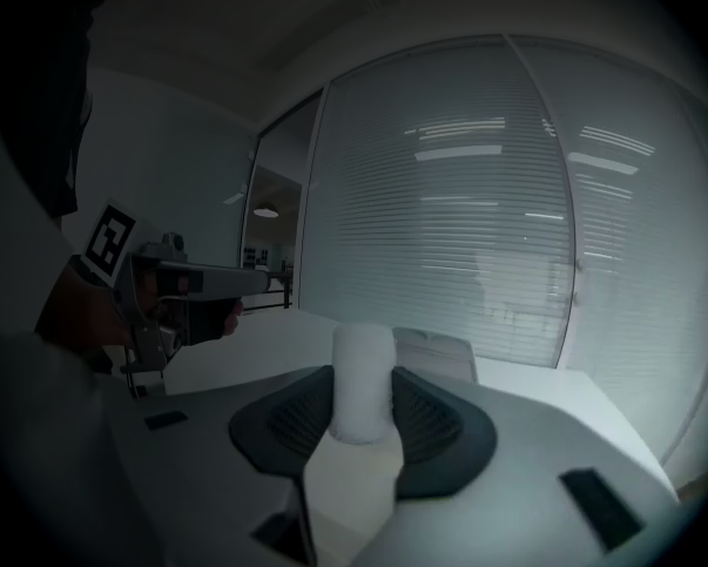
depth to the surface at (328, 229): 78.4 cm
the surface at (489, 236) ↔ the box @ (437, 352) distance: 37.3 cm
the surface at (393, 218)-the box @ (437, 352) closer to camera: the box @ (437, 352)
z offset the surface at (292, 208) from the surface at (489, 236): 257.9 cm
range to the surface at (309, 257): 85.3 cm
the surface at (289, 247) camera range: 314.4 cm
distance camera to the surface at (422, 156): 53.6 cm
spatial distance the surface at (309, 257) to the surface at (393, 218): 44.9 cm
